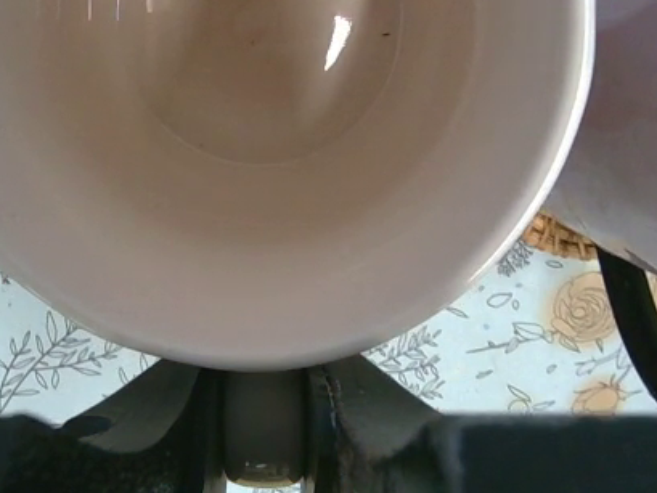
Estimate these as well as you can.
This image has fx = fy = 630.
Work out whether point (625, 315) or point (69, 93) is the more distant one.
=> Point (625, 315), by depth.
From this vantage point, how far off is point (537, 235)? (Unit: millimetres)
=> It's 211 mm away.
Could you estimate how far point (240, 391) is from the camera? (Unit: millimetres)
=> About 107 mm.
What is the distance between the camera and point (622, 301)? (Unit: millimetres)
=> I'd estimate 189 mm.
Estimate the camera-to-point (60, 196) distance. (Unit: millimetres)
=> 91 mm or so.
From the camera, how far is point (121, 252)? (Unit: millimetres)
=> 92 mm, roughly.
